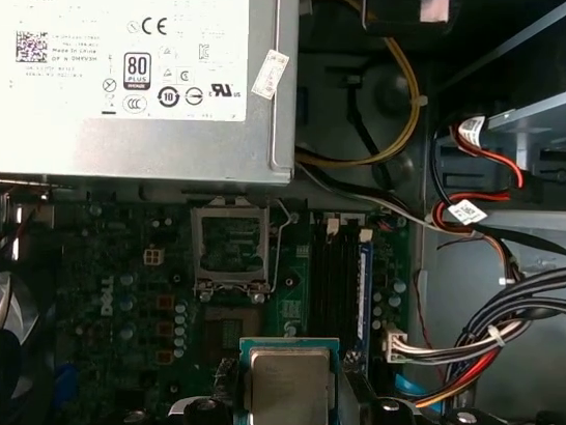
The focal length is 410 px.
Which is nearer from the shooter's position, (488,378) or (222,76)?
(222,76)

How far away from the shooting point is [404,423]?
103 mm

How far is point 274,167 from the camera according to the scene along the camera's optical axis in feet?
0.437

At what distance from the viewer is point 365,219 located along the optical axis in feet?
0.910

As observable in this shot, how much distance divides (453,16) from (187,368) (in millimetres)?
248

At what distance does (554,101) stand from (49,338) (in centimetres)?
27.2

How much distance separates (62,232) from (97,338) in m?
0.076

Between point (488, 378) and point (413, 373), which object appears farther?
point (488, 378)

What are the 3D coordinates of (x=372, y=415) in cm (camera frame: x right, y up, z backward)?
(2.4, -5.3, -10.8)

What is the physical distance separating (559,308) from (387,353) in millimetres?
98

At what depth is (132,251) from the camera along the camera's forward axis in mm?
267

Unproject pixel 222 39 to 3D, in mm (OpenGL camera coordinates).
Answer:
(-20, 56, -131)

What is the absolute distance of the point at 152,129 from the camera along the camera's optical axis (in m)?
0.130

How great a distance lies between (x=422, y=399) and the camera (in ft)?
0.784

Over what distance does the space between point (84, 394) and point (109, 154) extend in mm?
212

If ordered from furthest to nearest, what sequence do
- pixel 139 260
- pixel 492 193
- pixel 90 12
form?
pixel 139 260 → pixel 492 193 → pixel 90 12

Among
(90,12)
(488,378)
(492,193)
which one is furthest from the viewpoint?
(488,378)

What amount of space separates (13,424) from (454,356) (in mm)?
235

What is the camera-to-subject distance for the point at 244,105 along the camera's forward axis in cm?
13.2

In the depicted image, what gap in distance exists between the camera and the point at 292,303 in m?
0.276

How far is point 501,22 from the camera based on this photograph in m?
0.206

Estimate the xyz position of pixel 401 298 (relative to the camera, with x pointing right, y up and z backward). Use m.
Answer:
(0.079, -0.057, -0.276)

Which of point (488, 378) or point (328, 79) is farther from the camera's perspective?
point (488, 378)
